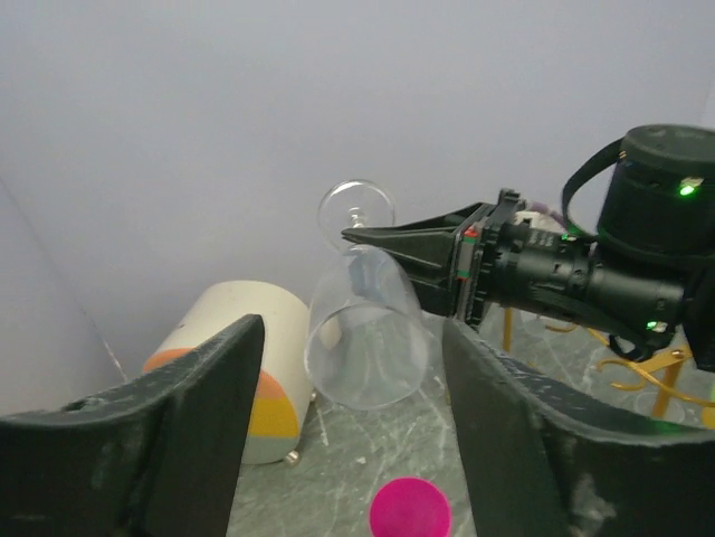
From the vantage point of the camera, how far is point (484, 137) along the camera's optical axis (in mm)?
763

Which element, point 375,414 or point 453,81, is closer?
point 453,81

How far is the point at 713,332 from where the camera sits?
0.778ft

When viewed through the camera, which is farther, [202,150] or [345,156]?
[345,156]

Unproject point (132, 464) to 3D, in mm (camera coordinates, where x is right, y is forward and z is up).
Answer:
(-39, 75, -33)

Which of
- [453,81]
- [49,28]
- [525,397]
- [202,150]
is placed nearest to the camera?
[525,397]

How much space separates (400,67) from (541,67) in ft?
0.827

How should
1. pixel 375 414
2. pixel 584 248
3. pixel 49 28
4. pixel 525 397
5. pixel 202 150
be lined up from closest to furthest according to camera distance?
pixel 525 397 → pixel 584 248 → pixel 49 28 → pixel 202 150 → pixel 375 414

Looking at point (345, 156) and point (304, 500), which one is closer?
point (304, 500)

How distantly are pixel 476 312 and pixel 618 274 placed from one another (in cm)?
8.6

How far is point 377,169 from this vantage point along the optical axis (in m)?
0.736

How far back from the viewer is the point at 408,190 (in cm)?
77.5

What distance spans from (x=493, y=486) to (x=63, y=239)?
72.3cm

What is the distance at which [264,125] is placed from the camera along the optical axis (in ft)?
2.118

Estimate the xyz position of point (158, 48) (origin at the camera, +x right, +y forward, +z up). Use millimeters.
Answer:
(-255, 557, 286)

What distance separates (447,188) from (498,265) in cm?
54.0

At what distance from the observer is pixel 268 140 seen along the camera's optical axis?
2.161 feet

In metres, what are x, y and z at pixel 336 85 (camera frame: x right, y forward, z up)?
(-0.029, 0.646, 0.275)

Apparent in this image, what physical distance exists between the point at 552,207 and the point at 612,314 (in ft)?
2.302

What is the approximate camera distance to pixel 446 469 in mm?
649

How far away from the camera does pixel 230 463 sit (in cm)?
12.6

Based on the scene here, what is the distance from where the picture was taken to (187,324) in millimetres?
622

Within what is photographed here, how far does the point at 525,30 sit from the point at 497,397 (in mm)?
748
